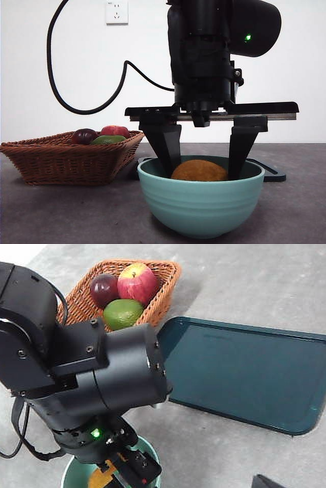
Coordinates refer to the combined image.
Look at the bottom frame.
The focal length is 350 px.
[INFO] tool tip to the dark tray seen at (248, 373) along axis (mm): 362
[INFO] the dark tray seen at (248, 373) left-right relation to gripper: right
